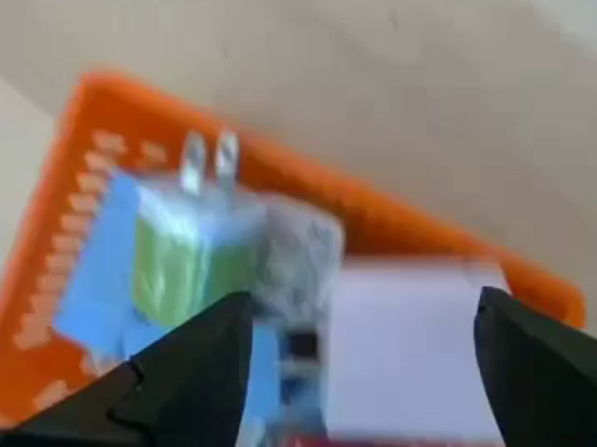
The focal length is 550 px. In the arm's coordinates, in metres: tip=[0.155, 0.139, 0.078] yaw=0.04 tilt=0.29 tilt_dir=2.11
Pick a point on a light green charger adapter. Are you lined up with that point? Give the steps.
Light green charger adapter: at (186, 243)
Where the gripper would land: (373, 292)
Gap right in the image: about -0.048 m
Gap up in the image: about 0.010 m
Image right, in the arm's axes = (cos(yaw), sin(yaw)) = (cos(0.04), sin(0.04)) = (0.999, 0.040)
Image up, in the arm's axes = (-sin(yaw), cos(yaw)) = (-0.040, 0.999)
Move = gap right * image right + gap up * image up = -0.048 * (0.999, 0.040) + 0.010 * (-0.040, 0.999) = (-0.048, 0.008) m
New position = tip + move = (0.155, 0.139) + (-0.048, 0.008) = (0.107, 0.147) m
Distance to move = sqrt((-0.048)^2 + 0.008^2) = 0.049 m
Lined up (within 0.02 m)? 0.049 >= 0.02, so no
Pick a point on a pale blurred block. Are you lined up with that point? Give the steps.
Pale blurred block: at (403, 342)
Where the gripper would land: (373, 292)
Gap right in the image: about 0.008 m
Gap up in the image: about -0.011 m
Image right, in the arm's axes = (cos(yaw), sin(yaw)) = (cos(0.04), sin(0.04)) = (0.999, 0.040)
Image up, in the arm's axes = (-sin(yaw), cos(yaw)) = (-0.040, 0.999)
Move = gap right * image right + gap up * image up = 0.008 * (0.999, 0.040) + (-0.011) * (-0.040, 0.999) = (0.008, -0.011) m
New position = tip + move = (0.155, 0.139) + (0.008, -0.011) = (0.163, 0.128) m
Distance to move = sqrt(0.008^2 + (-0.011)^2) = 0.014 m
Lined up (within 0.02 m)? 0.014 < 0.02, so yes
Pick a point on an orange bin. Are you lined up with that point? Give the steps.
Orange bin: at (52, 267)
Where the gripper would land: (373, 292)
Gap right in the image: about -0.099 m
Gap up in the image: about -0.002 m
Image right, in the arm's axes = (cos(yaw), sin(yaw)) = (cos(0.04), sin(0.04)) = (0.999, 0.040)
Image up, in the arm's axes = (-sin(yaw), cos(yaw)) = (-0.040, 0.999)
Move = gap right * image right + gap up * image up = -0.099 * (0.999, 0.040) + (-0.002) * (-0.040, 0.999) = (-0.099, -0.006) m
New position = tip + move = (0.155, 0.139) + (-0.099, -0.006) = (0.056, 0.133) m
Distance to move = sqrt((-0.099)^2 + (-0.006)^2) = 0.099 m
Lined up (within 0.02 m)? 0.099 >= 0.02, so no
